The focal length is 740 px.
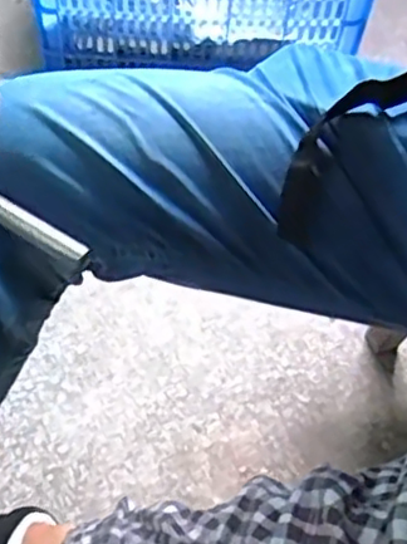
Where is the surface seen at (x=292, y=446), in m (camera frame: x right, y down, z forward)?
(0.092, 0.181, 0.816)

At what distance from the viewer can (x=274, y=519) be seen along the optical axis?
13.27 inches

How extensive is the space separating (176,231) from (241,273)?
57 millimetres

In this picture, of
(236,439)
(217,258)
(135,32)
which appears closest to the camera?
(217,258)

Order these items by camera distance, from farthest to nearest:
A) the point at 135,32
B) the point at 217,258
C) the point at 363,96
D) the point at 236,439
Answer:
the point at 135,32, the point at 236,439, the point at 217,258, the point at 363,96

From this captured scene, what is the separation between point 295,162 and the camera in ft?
1.61

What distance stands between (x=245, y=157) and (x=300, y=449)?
0.41 meters

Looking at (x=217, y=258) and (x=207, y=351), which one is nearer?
(x=217, y=258)

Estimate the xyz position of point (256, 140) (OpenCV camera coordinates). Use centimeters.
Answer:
(3.6, -9.0, 50.2)

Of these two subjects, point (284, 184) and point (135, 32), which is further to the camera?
point (135, 32)

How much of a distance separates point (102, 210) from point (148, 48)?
53.5 centimetres

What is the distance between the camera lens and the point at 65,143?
1.595 feet

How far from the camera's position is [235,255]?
526 mm

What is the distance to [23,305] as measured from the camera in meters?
0.54

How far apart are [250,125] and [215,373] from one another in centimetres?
41.4

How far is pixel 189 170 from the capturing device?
1.632 feet

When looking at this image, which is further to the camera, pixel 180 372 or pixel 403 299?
pixel 180 372

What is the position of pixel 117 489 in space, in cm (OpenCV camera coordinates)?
(-8.9, 22.1, 78.6)

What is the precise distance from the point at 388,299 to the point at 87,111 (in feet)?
0.80

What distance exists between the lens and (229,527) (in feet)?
1.16

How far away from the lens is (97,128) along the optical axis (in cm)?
48.9

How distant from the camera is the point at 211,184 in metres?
0.50

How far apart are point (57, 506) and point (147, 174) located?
427 mm
